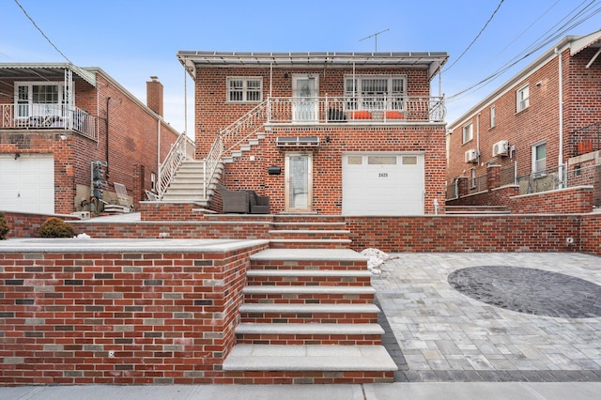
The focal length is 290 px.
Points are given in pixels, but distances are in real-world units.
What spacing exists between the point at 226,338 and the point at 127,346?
3.10 feet

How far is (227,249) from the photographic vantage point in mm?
3010

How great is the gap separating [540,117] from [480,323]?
39.1ft

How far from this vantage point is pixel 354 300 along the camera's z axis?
363 centimetres

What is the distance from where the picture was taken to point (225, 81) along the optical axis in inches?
469

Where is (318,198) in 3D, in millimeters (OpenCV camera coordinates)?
(607, -47, 9781)

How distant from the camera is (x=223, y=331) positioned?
2.92 m

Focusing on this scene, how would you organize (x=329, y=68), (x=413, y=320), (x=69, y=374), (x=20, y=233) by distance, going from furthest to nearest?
(x=329, y=68)
(x=20, y=233)
(x=413, y=320)
(x=69, y=374)

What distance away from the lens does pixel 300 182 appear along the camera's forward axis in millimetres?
9859

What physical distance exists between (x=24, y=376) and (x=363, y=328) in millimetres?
3422

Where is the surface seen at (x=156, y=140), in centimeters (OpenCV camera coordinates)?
(-858, -355, 1756)

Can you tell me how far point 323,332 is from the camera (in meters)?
3.29

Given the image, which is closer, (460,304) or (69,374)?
(69,374)

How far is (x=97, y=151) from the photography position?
12.4 metres

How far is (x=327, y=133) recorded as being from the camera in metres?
9.77

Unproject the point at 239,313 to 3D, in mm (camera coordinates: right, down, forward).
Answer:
(-707, 1321, 3441)

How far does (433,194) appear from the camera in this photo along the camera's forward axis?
9.66 m

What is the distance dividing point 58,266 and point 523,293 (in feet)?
19.8

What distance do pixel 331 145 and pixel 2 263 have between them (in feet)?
27.3

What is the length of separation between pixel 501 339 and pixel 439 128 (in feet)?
25.1

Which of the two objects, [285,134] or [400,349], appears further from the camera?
[285,134]

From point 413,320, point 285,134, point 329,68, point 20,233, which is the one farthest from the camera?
point 329,68

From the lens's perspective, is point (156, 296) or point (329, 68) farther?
point (329, 68)
